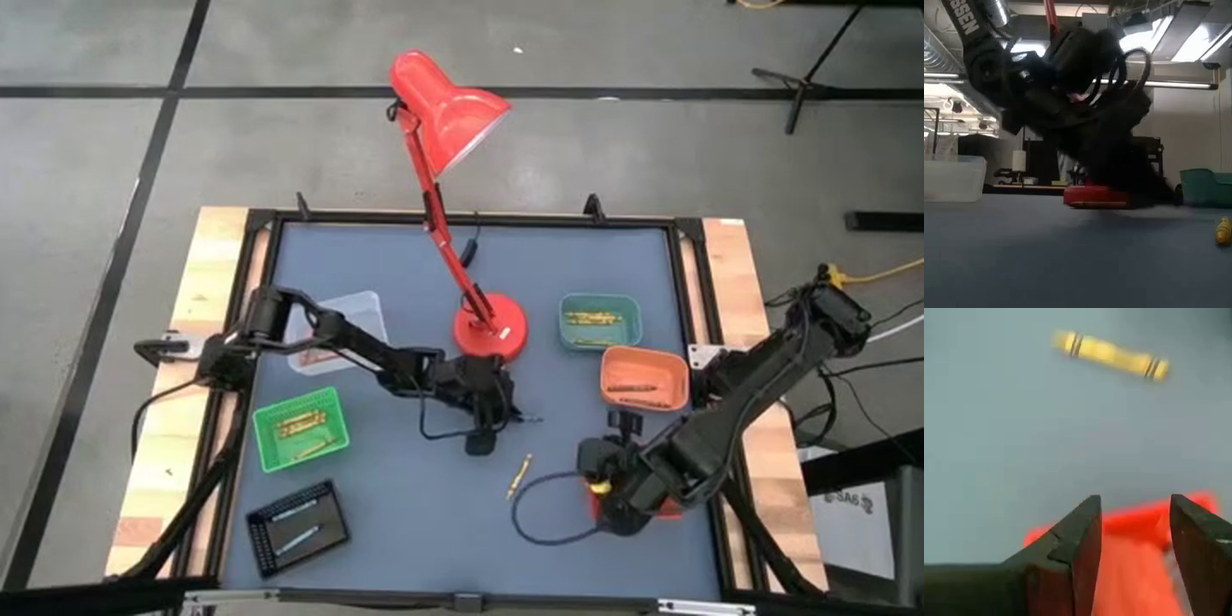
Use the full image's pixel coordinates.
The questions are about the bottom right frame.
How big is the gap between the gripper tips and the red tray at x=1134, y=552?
Around 11 centimetres
